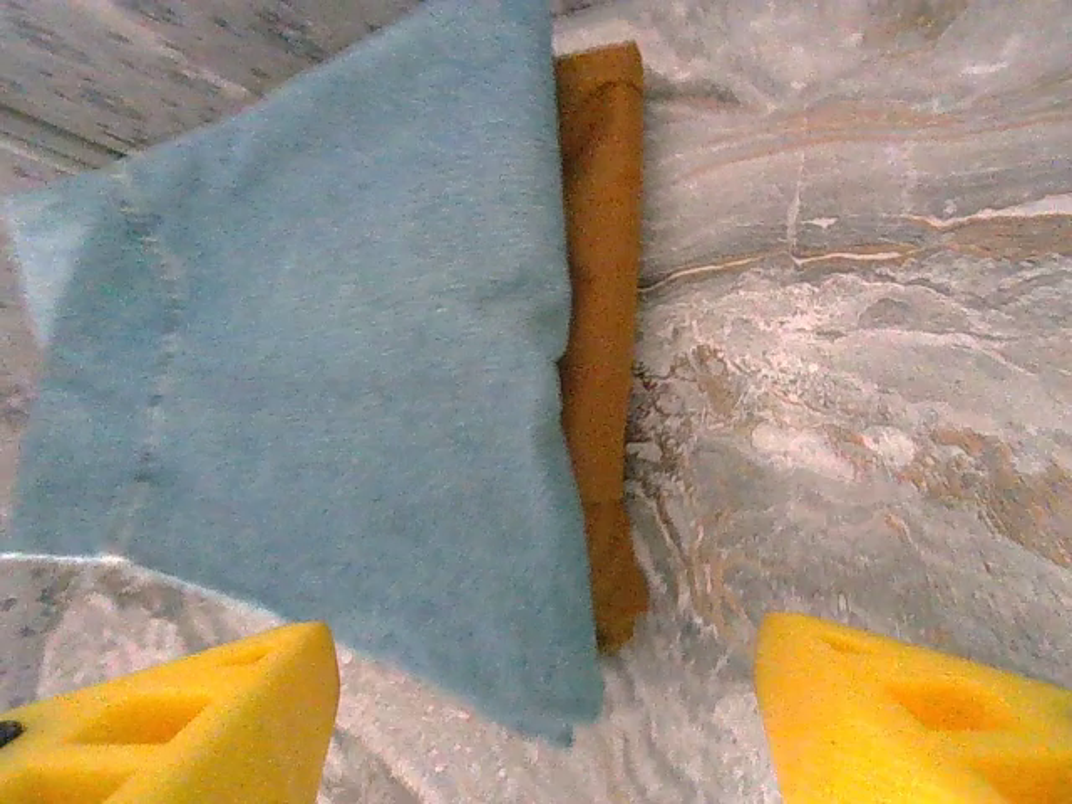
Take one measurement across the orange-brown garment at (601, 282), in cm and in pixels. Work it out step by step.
Real size ≈ 24.9 cm
Opposite edges: (599, 51), (605, 650)
Size in pixels = √((605 − 599)² + (650 − 51)²) = 599 px
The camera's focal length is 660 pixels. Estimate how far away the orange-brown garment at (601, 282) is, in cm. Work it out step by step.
Distance from the camera = focal length × real size / size in pixels = 660 × 24.9 / 599 = 27.4 cm
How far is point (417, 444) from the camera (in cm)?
24.9
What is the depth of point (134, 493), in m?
0.324
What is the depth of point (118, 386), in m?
0.352
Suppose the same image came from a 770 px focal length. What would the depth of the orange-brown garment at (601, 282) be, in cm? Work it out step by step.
Distance from the camera = focal length × real size / size in pixels = 770 × 24.9 / 599 = 32.0 cm
